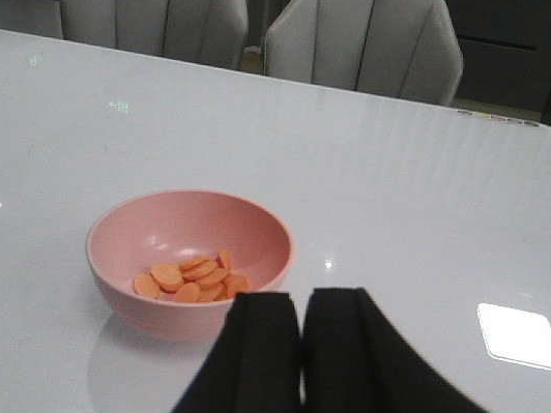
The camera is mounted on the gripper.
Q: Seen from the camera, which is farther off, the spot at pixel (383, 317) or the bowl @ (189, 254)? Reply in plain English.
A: Looking at the spot at pixel (383, 317) and the bowl @ (189, 254), the one further back is the bowl @ (189, 254).
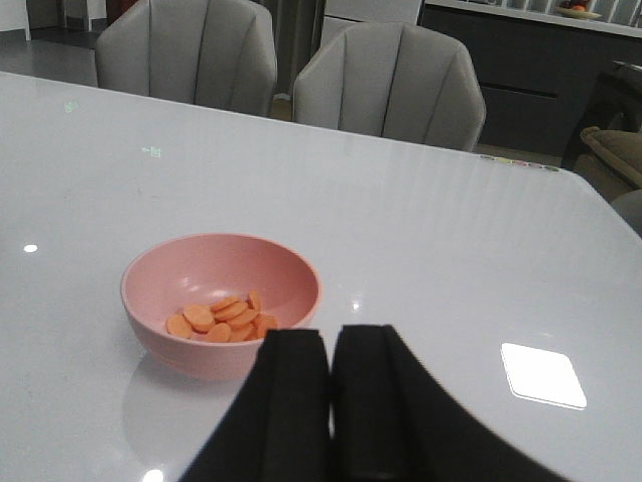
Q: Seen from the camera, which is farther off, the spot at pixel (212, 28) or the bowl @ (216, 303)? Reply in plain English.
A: Looking at the spot at pixel (212, 28) and the bowl @ (216, 303), the one further back is the spot at pixel (212, 28).
